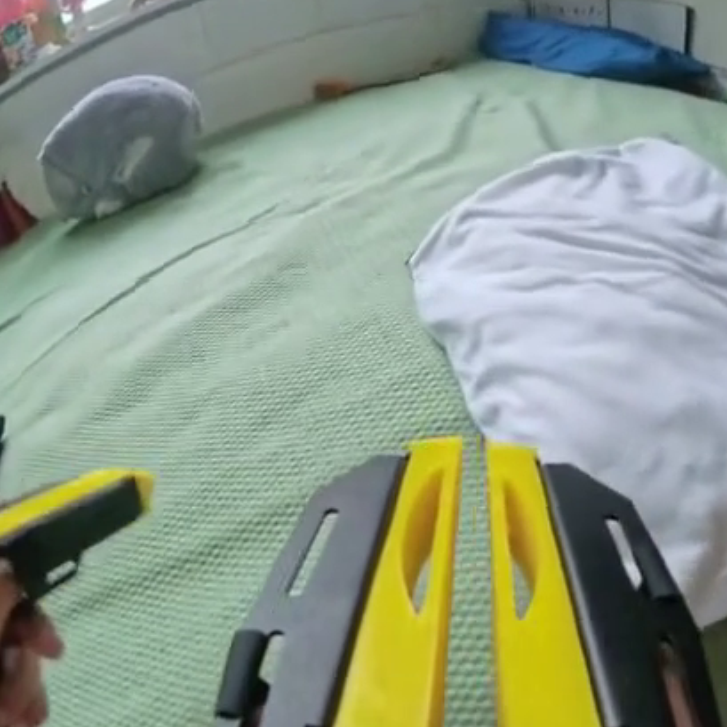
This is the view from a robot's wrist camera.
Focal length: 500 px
the surface at <470, 368> z-depth (mm): 332
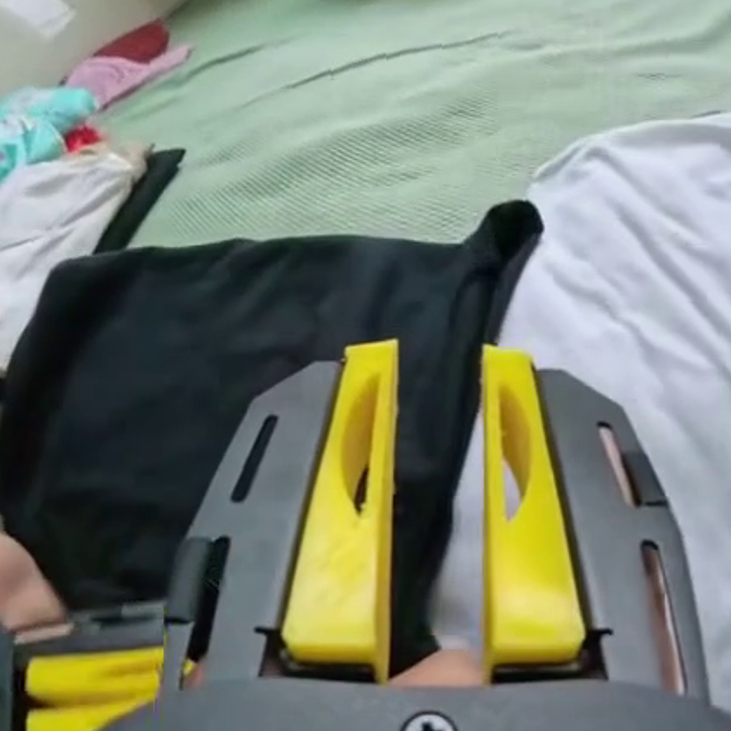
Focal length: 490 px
the surface at <488, 239> z-depth (mm): 305
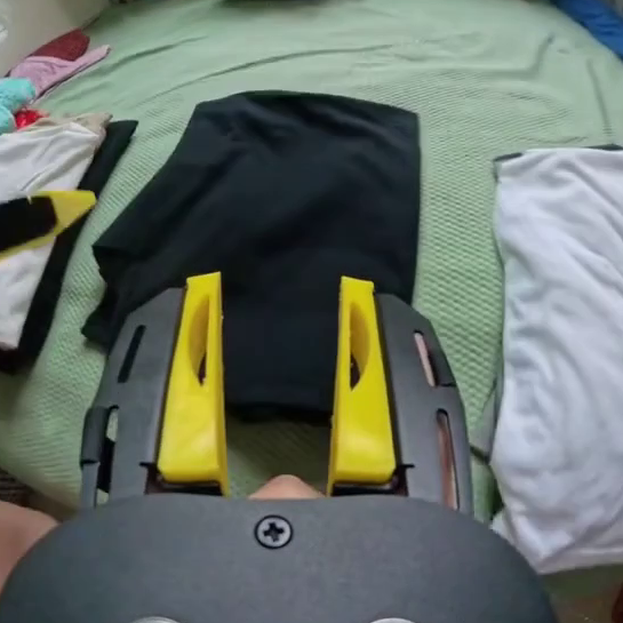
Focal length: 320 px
the surface at <514, 476> z-depth (mm): 181
